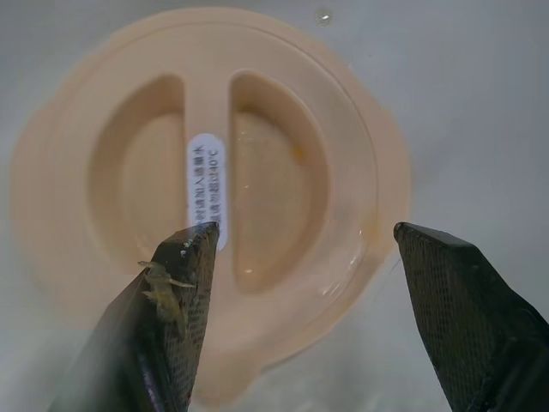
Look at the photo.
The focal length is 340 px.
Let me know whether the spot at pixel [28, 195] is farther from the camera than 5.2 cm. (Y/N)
Y

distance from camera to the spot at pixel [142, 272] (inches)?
2.7 in or so.

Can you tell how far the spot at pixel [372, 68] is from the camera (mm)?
It's about 142 mm away.

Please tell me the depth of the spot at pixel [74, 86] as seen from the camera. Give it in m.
Depth: 0.118 m.

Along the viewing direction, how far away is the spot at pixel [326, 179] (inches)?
Maybe 4.7 in.

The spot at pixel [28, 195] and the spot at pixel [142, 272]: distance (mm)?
I get 76 mm.

